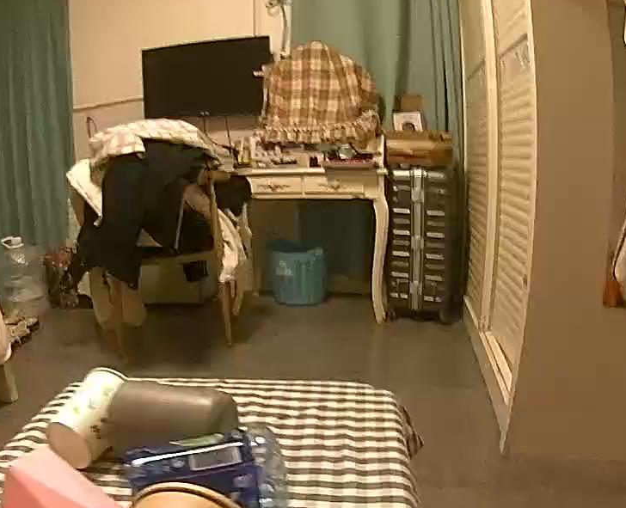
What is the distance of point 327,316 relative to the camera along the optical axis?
255.2cm

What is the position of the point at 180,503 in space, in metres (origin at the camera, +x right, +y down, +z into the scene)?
(-0.072, 0.135, 0.260)

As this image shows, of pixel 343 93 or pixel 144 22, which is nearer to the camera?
pixel 343 93

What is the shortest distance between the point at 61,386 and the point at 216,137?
1643mm

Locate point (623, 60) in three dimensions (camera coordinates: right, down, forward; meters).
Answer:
(0.765, -0.529, 1.098)

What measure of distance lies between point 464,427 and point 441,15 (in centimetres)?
209.5

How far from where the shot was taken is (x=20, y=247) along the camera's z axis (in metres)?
2.605

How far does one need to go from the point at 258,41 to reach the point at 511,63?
1500 mm

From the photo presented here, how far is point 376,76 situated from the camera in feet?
8.842

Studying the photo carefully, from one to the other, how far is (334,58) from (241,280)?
1265mm

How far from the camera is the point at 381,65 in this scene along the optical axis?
268.3cm

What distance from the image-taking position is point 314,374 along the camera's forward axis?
74.46 inches

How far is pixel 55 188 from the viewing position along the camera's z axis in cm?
318.9

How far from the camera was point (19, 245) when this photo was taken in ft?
8.605

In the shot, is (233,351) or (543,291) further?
(233,351)

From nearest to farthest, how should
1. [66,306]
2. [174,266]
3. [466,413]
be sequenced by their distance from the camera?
[466,413] < [174,266] < [66,306]

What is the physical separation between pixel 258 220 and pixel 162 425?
8.197 ft

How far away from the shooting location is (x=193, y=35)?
2825mm

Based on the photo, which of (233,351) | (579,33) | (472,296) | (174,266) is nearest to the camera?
(579,33)

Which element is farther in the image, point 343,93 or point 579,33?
point 343,93

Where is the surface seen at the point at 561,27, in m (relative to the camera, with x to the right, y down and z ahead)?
(0.595, -0.578, 1.103)

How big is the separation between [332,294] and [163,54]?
166.2 cm

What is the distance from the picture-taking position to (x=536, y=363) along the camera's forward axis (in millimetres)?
1265
